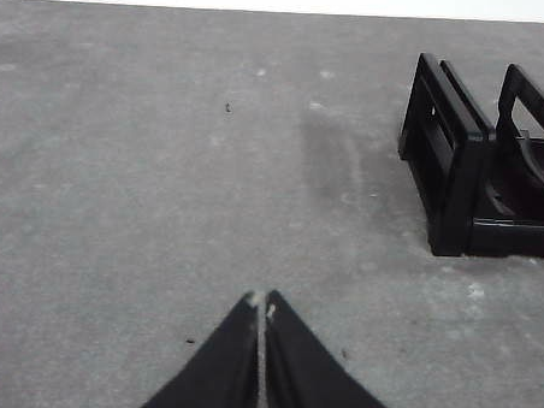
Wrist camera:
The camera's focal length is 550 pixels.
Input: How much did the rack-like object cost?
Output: I can't tell its price from what I see.
Input: distance camera the spot at 474,18
Output: Estimated at 706 millimeters.
Input: Estimate how far from the lens the spot at 300,102 is.
Output: 478 millimeters, roughly.
Input: I need to know: is the rack near 518,172 over 650 millimeters from the camera? Return a boolean.
Output: false
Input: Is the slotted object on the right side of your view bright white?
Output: No, the slotted object on the right is black.
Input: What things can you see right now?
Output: I see a black rack-like object at the right, a grey surface with a few small dark specks and pale marks, and the dark fingers of my gripper at the bottom.
Input: The spot at 288,4 nearer to the lens than the spot at 445,315? Return a boolean.
Output: false
